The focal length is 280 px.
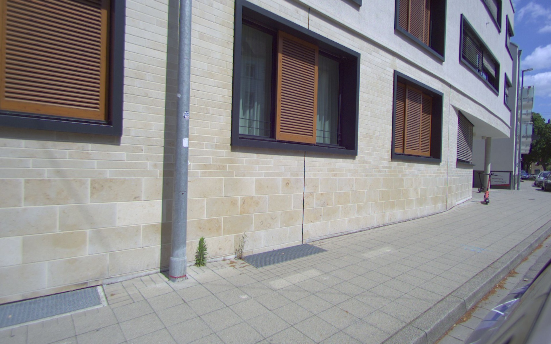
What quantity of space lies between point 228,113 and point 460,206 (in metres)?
9.45

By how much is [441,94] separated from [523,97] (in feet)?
70.9

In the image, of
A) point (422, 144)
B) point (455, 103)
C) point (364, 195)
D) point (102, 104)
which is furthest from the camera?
point (455, 103)

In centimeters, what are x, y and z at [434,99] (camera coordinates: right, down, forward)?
(503, -207, 879)

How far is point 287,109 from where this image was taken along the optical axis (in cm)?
498

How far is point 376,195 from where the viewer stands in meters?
6.43

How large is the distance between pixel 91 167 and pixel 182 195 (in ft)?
3.38

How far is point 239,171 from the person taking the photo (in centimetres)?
421

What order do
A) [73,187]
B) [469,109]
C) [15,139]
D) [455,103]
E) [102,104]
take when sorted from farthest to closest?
1. [469,109]
2. [455,103]
3. [102,104]
4. [73,187]
5. [15,139]

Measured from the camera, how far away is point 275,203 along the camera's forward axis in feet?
15.2

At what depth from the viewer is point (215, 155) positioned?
3983 millimetres

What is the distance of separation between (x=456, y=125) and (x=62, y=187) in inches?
437

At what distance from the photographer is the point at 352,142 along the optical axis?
5.96 m

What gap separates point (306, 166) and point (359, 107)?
187 cm

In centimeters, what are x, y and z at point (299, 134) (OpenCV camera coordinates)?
(50, -59, 517)

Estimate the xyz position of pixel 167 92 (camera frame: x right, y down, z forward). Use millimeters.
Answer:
(-1281, -902, 3502)

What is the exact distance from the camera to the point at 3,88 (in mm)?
2814

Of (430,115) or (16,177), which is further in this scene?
(430,115)

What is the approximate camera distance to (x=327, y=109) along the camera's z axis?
6383 millimetres

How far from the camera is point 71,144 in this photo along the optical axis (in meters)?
2.97

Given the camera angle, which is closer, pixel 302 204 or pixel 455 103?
pixel 302 204

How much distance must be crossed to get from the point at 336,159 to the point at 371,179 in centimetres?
125

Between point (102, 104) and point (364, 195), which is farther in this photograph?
point (364, 195)
